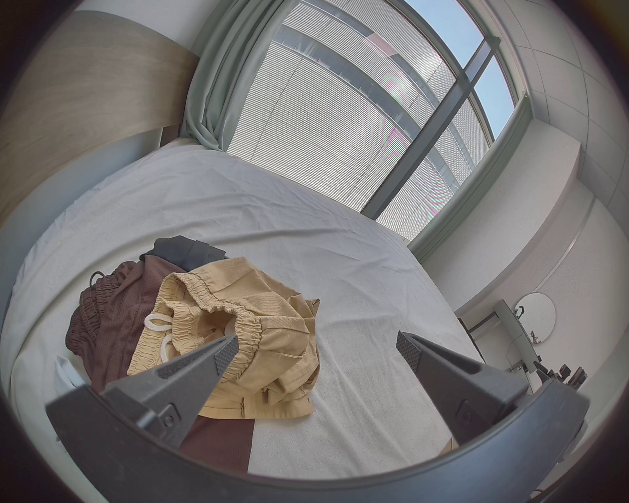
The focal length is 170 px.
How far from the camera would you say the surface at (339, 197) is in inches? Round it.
Close to 55 inches.
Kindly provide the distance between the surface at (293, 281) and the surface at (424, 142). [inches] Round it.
Around 60 inches.
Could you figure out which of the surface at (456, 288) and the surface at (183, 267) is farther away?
The surface at (456, 288) is the farther one.
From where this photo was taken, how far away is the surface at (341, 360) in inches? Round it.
That's 13 inches.
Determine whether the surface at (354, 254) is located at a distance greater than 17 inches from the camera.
Yes.
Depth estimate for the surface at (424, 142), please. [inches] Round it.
I'd estimate 43 inches.
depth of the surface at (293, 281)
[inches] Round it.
17 inches or so.
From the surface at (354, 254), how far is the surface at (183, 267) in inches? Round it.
~25 inches
